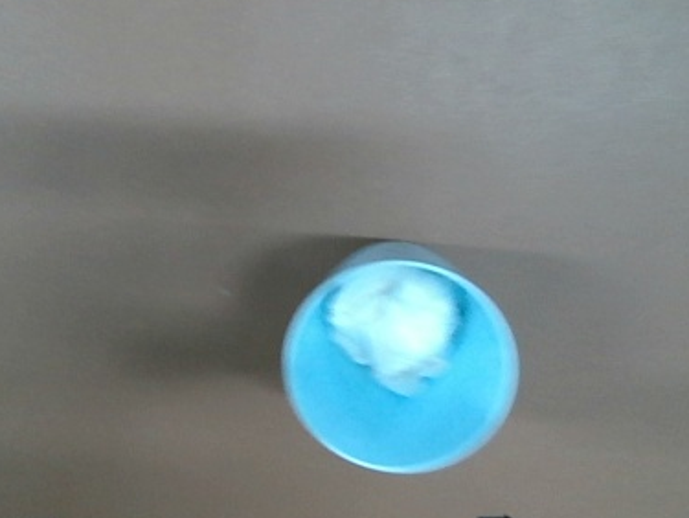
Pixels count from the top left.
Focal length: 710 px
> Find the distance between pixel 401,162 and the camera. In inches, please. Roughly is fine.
12
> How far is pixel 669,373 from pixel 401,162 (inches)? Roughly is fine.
6
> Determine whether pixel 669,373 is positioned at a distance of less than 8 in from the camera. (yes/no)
no
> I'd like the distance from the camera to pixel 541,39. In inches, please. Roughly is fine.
11
